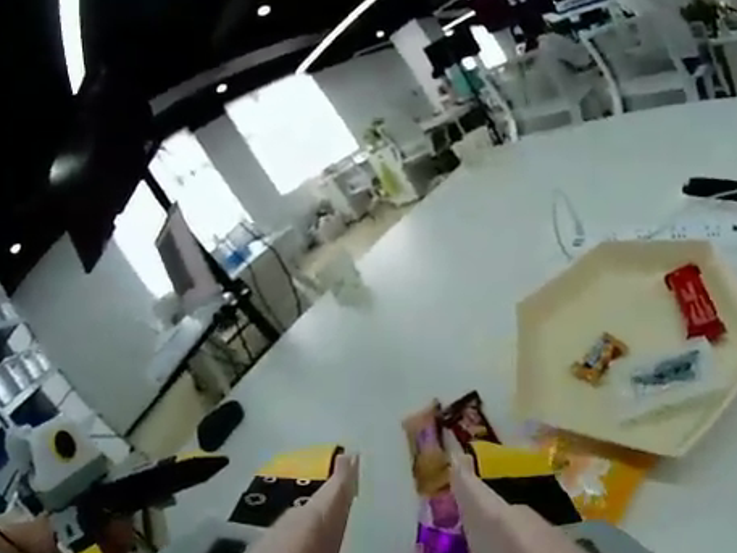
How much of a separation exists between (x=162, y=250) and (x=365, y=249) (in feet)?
9.164

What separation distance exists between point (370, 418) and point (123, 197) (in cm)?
63.5

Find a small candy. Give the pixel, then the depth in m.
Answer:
(599, 358), 0.202 m

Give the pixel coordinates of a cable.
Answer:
(726,189)

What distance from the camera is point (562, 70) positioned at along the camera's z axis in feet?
4.548

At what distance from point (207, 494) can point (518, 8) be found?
2948 millimetres

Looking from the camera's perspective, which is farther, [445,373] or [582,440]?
[445,373]

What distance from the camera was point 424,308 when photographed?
0.434m

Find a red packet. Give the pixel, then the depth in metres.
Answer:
(694, 302), 0.168 metres

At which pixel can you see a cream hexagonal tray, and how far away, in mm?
(553, 310), 271 mm

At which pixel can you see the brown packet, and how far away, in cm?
(449, 423), 24.5 cm

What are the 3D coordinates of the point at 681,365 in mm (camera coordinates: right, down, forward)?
(204, 58, 148)

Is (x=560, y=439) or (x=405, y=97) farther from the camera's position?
(x=405, y=97)

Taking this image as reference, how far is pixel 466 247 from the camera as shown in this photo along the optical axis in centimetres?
50.7

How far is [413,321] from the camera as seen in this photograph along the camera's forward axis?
423mm

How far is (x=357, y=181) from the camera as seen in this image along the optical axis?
4535mm

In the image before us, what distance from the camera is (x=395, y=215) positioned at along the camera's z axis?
3.997 meters

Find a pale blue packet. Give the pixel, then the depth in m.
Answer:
[670, 371], 0.150 m

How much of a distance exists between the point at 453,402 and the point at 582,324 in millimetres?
132

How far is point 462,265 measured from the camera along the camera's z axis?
1.542ft

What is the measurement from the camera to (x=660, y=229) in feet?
0.877

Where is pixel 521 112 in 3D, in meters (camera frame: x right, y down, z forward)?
(0.864, -0.972, 1.674)

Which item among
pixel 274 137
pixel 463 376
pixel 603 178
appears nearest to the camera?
pixel 463 376
